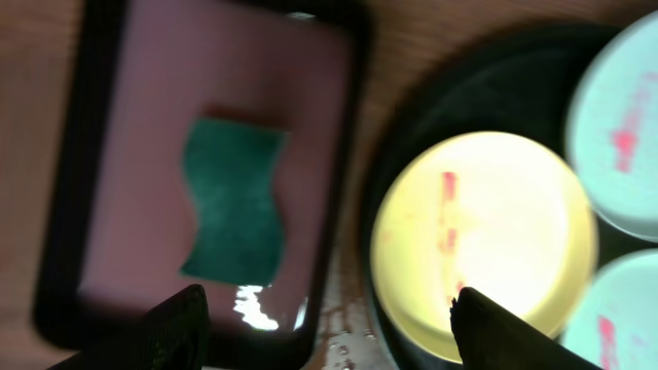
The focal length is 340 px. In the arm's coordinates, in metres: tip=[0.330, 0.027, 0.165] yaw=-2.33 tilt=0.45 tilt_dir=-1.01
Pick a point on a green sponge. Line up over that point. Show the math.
Green sponge: pixel (231, 149)
Spot straight below the gripper: (304, 222)
Gap right in the image: about -0.051 m
Gap up in the image: about 0.055 m
Image right, in the arm's axes = (cos(yaw), sin(yaw)) = (cos(-2.33), sin(-2.33)) = (-0.688, -0.725)
Image up, in the arm's axes = (-sin(yaw), cos(yaw)) = (0.725, -0.688)
Move = gap right * image right + gap up * image up = -0.051 * (-0.688, -0.725) + 0.055 * (0.725, -0.688) = (0.075, -0.001) m
New position = tip + move = (0.330, 0.027) + (0.075, -0.001) = (0.405, 0.026) m
Distance to move = sqrt(0.075^2 + (-0.001)^2) = 0.075 m
Lined up to begin with (within 0.02 m)? 0.075 >= 0.02, so no
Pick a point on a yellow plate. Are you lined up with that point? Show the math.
Yellow plate: pixel (485, 224)
Spot straight below the gripper: (304, 222)
Gap right in the image: about 0.151 m
Gap up in the image: about -0.002 m
Image right, in the arm's axes = (cos(yaw), sin(yaw)) = (cos(-2.33), sin(-2.33)) = (-0.688, -0.725)
Image up, in the arm's axes = (-sin(yaw), cos(yaw)) = (0.725, -0.688)
Move = gap right * image right + gap up * image up = 0.151 * (-0.688, -0.725) + (-0.002) * (0.725, -0.688) = (-0.105, -0.108) m
New position = tip + move = (0.330, 0.027) + (-0.105, -0.108) = (0.225, -0.081) m
Distance to move = sqrt((-0.105)^2 + (-0.108)^2) = 0.151 m
Lined up (within 0.02 m)? 0.151 >= 0.02, so no
